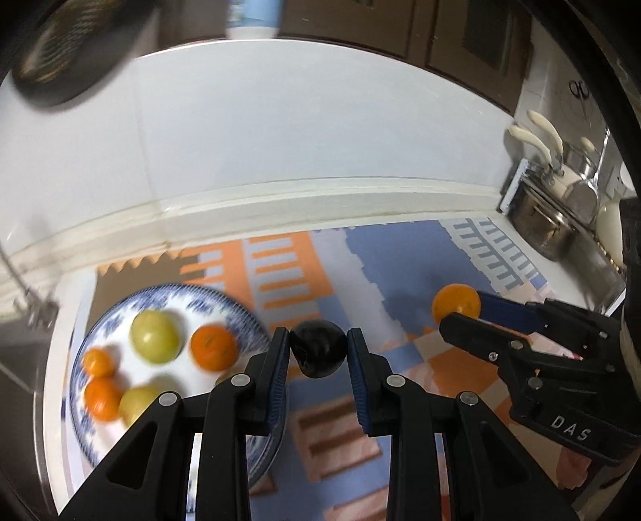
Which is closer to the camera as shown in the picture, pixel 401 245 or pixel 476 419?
pixel 476 419

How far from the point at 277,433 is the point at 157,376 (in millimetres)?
117

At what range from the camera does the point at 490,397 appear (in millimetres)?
182

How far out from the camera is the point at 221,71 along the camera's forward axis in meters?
0.176

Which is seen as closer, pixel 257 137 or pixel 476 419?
pixel 476 419

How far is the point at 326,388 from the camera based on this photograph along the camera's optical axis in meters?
0.189

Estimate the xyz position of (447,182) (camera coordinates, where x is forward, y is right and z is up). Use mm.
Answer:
(404, 249, 171)

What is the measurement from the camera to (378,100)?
25.6cm

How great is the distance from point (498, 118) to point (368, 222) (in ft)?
1.197

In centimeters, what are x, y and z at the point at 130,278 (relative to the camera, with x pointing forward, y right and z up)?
(23.4, -22.4, -0.8)

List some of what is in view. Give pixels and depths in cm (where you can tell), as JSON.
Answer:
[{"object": "white wall ledge", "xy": [321, 192], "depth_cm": 32.7}, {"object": "blue-and-white plate", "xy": [100, 325]}]

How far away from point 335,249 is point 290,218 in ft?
0.259

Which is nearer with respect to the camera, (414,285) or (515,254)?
(414,285)

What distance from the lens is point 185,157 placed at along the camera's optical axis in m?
0.233

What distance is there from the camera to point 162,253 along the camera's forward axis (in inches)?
10.40

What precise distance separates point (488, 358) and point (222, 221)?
31.0 cm

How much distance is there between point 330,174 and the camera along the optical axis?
322 millimetres

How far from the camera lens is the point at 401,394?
71 millimetres
